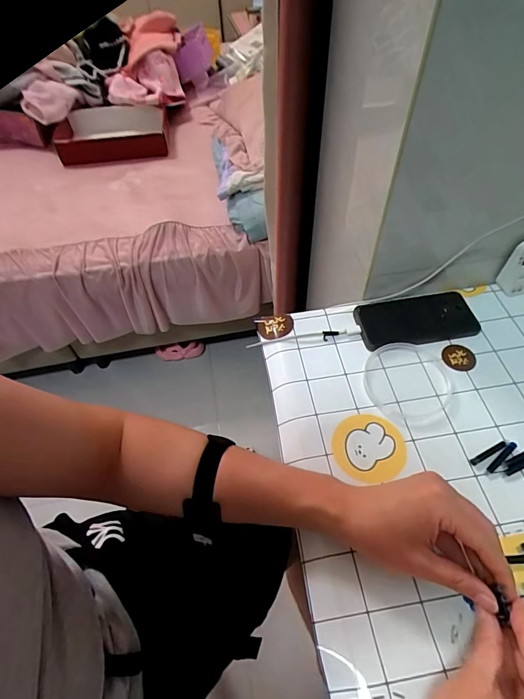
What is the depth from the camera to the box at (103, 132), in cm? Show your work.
Edges: (52, 140), (167, 129)
Real span across the view ≈ 36.5 cm
Span in the image = √((167 - 52)² + (140 - 129)²) = 116 px
Focal length ≈ 400 px
Depth = focal length · real span / span in the image = 400 · 36.5 / 116 = 125.9 cm
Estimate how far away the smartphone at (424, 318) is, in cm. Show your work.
Edges: (359, 328), (473, 313)
Real span across the view ≈ 15.2 cm
Span in the image = √((473 - 359)² + (328 - 313)²) = 115 px
Depth = focal length · real span / span in the image = 400 · 15.2 / 115 = 52.9 cm
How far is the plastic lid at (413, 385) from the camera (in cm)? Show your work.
Edges: (363, 384), (451, 384)
Real span across the view ≈ 10.6 cm
Span in the image = 451 - 363 = 88 px
Depth = focal length · real span / span in the image = 400 · 10.6 / 88 = 48.2 cm
